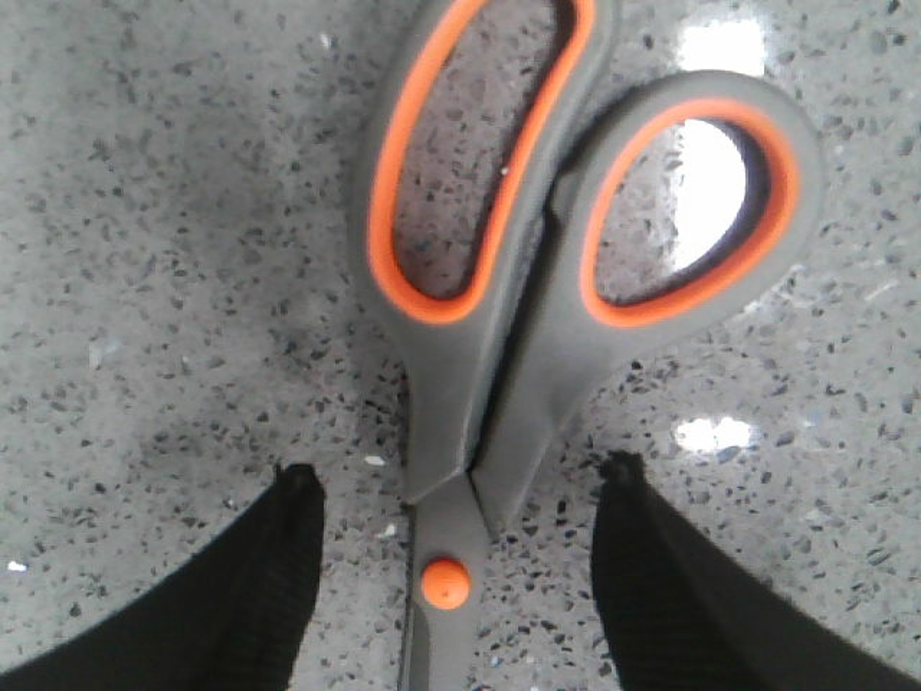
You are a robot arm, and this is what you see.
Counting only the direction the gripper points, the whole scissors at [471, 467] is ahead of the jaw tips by 2.5 cm.
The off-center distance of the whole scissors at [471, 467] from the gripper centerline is 0.3 cm to the right.
